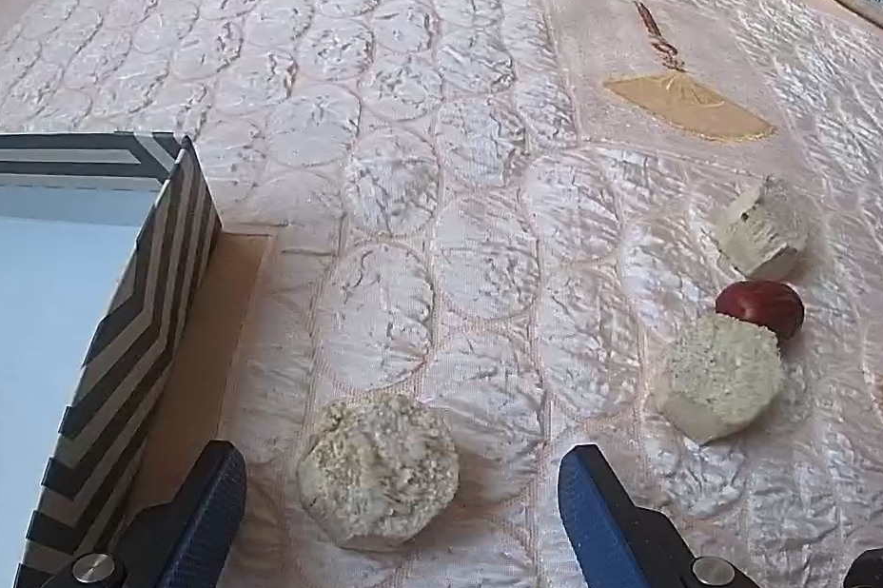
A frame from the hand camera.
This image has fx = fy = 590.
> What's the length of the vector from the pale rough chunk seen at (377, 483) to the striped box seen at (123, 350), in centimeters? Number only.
5.8
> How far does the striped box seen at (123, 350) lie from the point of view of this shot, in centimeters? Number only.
11.1
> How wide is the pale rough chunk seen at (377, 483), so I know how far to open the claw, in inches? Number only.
1.3
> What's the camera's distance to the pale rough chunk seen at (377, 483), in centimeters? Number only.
10.9
